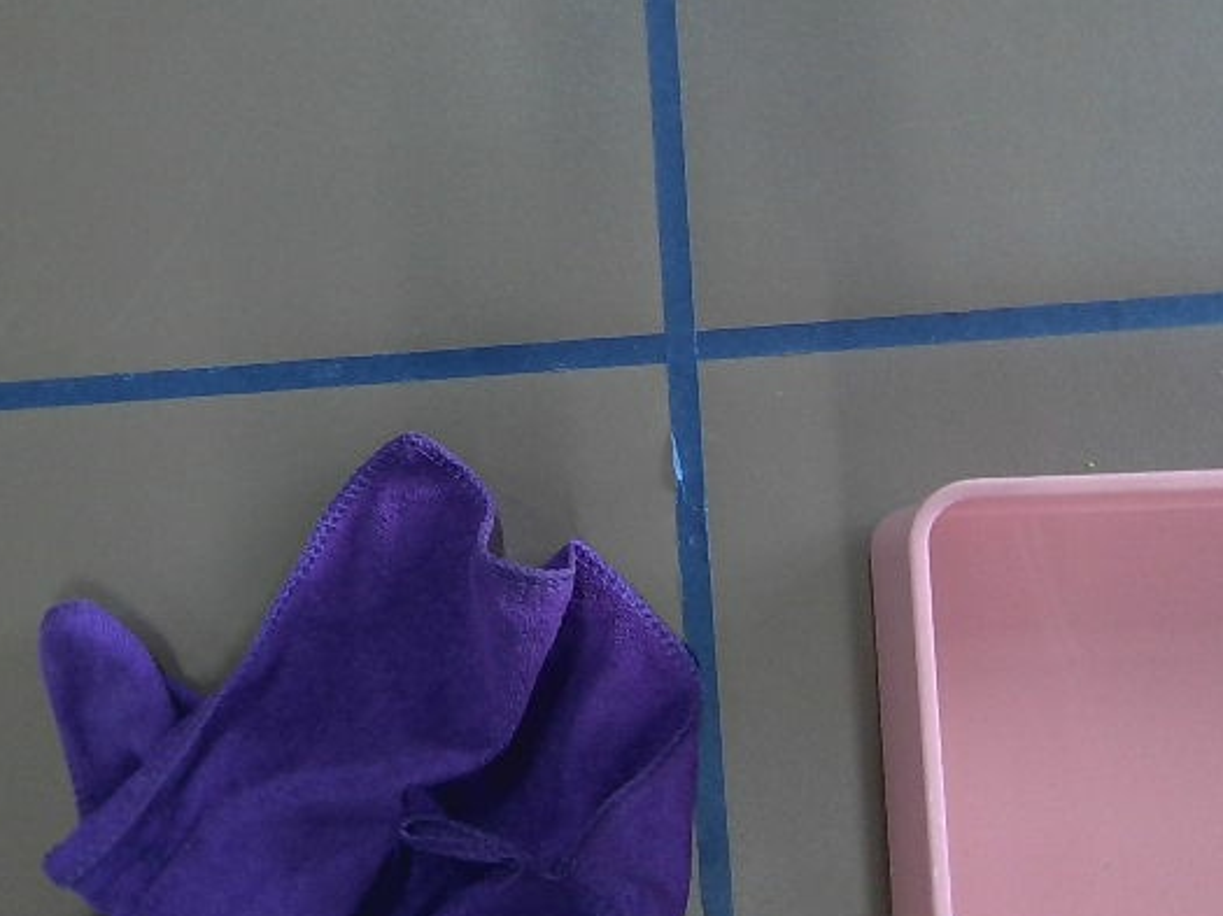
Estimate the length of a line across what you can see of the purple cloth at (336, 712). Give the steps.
True span ~ 21.7 cm
Opposite edges: (57, 712), (697, 712)
Span in pixels = 697 - 57 = 640 px
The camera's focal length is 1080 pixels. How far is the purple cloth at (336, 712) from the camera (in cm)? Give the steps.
Depth = focal length * true span / span in pixels = 1080 * 21.7 / 640 = 36.6 cm
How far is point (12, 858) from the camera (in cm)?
37.6
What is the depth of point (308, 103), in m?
0.376
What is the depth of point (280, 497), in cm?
37.2
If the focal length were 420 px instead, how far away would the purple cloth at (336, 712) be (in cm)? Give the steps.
Depth = focal length * true span / span in pixels = 420 * 21.7 / 640 = 14.2 cm
